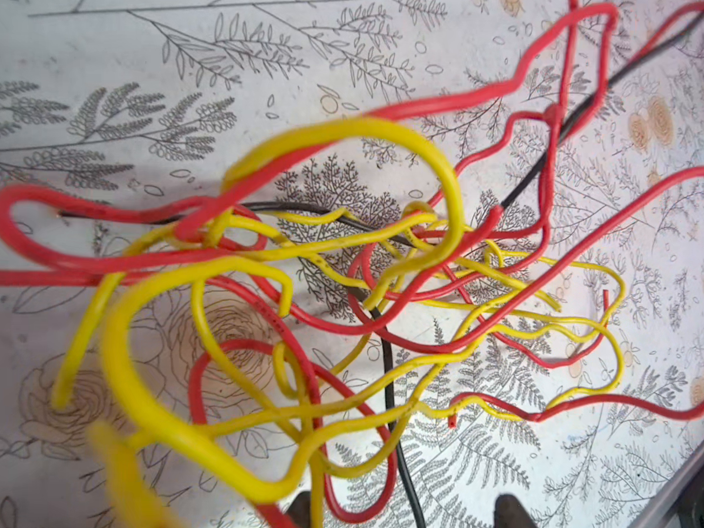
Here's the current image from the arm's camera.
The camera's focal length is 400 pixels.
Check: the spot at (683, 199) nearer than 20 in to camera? Yes.
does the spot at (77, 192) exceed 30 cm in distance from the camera No.
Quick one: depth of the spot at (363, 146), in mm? Roughly 177 mm.
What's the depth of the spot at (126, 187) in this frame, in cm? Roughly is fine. Roughly 14 cm.
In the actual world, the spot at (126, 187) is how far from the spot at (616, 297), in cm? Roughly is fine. Roughly 27 cm.
